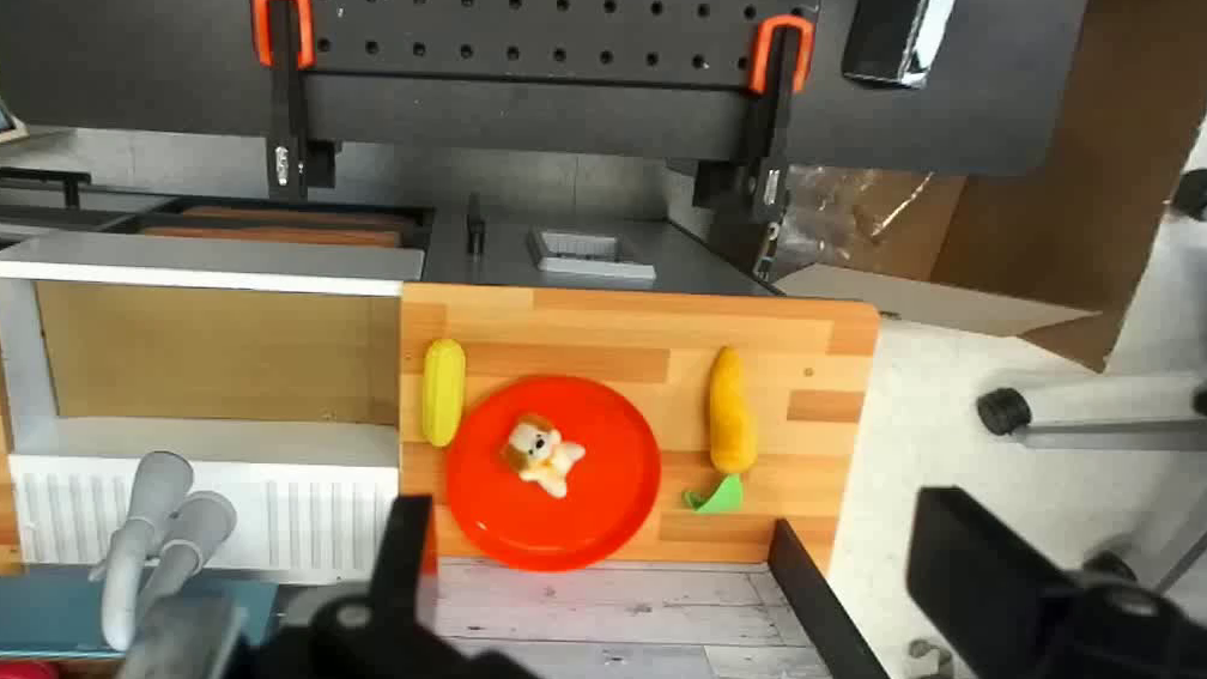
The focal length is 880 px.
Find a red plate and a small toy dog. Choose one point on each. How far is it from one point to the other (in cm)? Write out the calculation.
Red plate: at (600, 515), depth ≈ 73.5 cm
Small toy dog: at (543, 454), depth ≈ 68.7 cm
Gap across the image ≈ 7.2 cm
Depth gap = 73.5 - 68.7 = 4.8 cm
Straight-line distance = √(gap across the image² + depth gap²) = √(7.2² + 4.8²) = 8.7 cm
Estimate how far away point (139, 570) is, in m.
0.62
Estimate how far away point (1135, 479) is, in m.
1.37
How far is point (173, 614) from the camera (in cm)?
10.9
